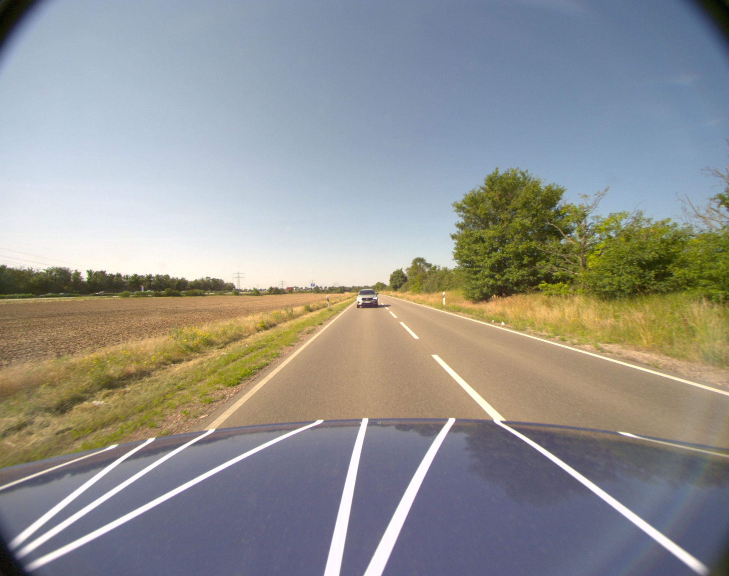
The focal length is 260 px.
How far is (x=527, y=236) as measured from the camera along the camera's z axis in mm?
14849

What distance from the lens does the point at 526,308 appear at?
11.8 metres

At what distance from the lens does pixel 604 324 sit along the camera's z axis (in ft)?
24.3

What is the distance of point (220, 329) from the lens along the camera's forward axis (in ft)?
33.3

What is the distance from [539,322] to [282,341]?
31.2ft

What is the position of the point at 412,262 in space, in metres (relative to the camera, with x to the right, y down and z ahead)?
(8.36, -4.97, 45.69)

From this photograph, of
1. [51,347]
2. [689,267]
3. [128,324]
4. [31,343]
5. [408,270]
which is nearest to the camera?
[689,267]

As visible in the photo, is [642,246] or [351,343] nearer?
[351,343]

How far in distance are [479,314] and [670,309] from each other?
21.9 feet

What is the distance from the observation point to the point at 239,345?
27.2 ft

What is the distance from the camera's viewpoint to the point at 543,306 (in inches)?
413

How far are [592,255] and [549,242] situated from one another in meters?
3.22

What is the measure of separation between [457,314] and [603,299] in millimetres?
6764

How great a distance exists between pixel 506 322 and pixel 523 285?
6.66m

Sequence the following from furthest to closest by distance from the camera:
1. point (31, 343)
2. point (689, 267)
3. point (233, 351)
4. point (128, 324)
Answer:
point (128, 324) > point (31, 343) > point (689, 267) > point (233, 351)

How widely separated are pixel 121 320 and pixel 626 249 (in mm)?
27215

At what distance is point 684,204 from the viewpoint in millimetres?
7268

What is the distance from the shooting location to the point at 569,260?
1442 cm

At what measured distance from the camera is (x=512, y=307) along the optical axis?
10.9 meters

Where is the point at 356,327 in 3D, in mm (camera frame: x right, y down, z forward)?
(-435, 1631, 11493)

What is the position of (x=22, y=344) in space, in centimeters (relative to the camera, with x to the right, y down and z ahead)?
(-1275, 197, 950)

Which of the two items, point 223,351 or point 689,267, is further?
point 689,267

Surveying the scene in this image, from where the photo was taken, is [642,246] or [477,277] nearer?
[642,246]
